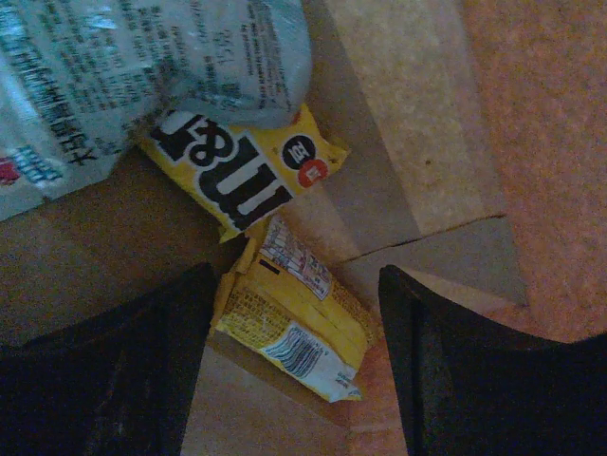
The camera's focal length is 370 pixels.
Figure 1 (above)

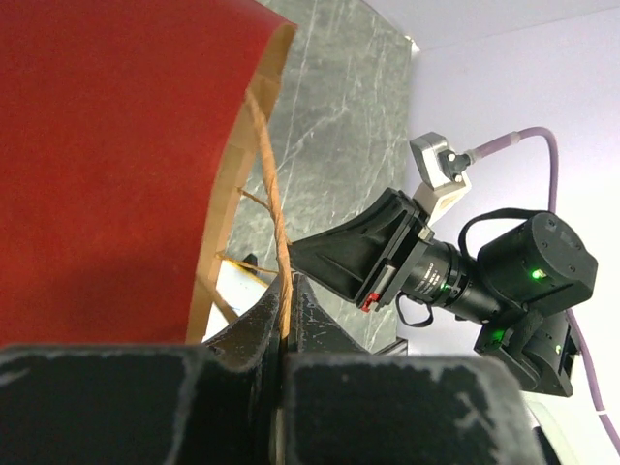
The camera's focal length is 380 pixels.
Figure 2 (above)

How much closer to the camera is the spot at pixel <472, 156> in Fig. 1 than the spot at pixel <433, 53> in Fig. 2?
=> 71cm
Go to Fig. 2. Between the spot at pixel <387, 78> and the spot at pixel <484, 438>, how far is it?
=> about 84cm
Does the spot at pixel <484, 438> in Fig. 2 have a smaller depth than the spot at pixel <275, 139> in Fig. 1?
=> yes
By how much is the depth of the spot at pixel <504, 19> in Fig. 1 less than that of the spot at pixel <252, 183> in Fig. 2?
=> 41cm
